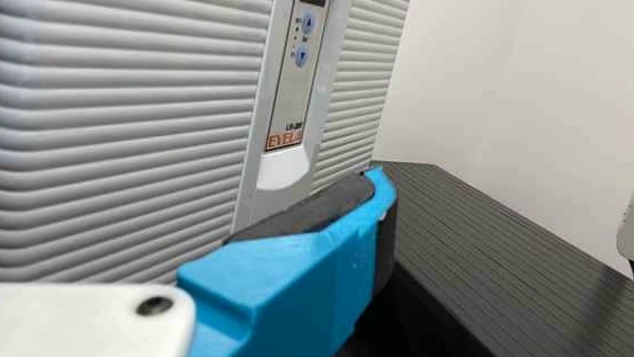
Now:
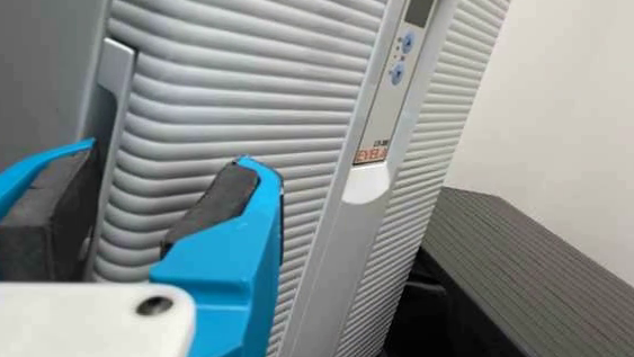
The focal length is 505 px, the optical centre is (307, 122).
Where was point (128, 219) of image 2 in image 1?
[3, 235]
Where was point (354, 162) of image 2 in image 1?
[265, 149]
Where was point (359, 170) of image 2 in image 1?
[273, 156]
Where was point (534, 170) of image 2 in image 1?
[469, 135]
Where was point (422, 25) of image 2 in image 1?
[321, 4]
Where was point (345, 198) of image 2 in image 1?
[260, 185]
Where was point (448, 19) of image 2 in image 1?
out of view
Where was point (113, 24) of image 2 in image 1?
out of view
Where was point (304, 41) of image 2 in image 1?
[184, 30]
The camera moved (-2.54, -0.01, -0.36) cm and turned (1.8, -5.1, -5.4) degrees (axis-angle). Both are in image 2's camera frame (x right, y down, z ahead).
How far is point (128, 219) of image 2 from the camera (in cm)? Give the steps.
Match in image 1: (3, 235)
Lens distortion: small
Without the rotation = (3, 235) rotated by (-1.8, 5.1, 5.4) degrees = (50, 220)
Disparity in x = 50 - 128 = -78 px
Pixels from centre = 50 - 307 = -257 px
Depth = (focal length * move right - pixels from centre * move ahead) / disparity = (505 * (-2.54) - (-257) * (-0.36)) / (-78) = (-1282.7 - 92.52) / (-78) = -1375.22 / (-78) = 17.6 cm
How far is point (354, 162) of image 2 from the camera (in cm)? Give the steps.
Match in image 1: (265, 149)
Lens distortion: small
Without the rotation = (265, 149) rotated by (-1.8, 5.1, 5.4) degrees = (307, 163)
Disparity in x = 307 - 354 = -47 px
Pixels from centre = 307 - 307 = 0 px
Depth = (focal length * move right - pixels from centre * move ahead) / disparity = (505 * (-2.54) - 0 * (-0.36)) / (-47) = (-1282.7 - 0) / (-47) = -1282.7 / (-47) = 27.3 cm
